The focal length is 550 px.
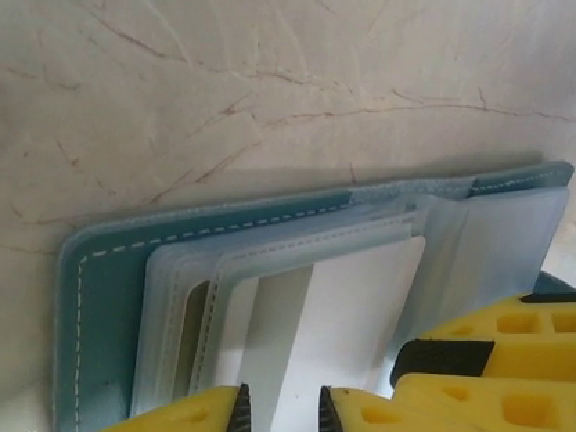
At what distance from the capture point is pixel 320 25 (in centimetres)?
9.1

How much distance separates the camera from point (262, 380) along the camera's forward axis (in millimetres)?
106

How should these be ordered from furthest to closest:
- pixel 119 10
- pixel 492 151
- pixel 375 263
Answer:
1. pixel 492 151
2. pixel 375 263
3. pixel 119 10

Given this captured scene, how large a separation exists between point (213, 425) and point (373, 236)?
5.2 centimetres

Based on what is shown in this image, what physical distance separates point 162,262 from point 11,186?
0.02m

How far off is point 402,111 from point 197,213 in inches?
2.01

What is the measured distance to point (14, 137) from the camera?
0.225 ft

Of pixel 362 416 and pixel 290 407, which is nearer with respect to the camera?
pixel 362 416

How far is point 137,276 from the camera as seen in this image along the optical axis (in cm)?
8.7

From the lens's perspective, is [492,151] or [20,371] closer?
[20,371]

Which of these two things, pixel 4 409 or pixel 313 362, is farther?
pixel 313 362

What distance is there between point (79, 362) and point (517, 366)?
9.8 cm

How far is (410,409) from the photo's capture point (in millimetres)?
79

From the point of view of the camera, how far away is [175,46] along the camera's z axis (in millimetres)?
77

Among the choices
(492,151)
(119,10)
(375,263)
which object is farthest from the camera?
(492,151)

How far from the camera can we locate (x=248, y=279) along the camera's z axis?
90 millimetres

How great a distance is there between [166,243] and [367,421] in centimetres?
4.1

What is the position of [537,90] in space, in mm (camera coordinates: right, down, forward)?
(69, -34, 149)

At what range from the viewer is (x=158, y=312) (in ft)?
0.28

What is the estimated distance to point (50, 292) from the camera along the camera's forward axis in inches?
3.25

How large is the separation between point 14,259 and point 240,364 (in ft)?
0.14

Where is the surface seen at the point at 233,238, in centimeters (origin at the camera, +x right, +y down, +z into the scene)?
(-0.9, 0.4, 9.4)

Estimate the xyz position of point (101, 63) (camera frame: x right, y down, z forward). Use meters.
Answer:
(-0.025, -0.020, 0.071)
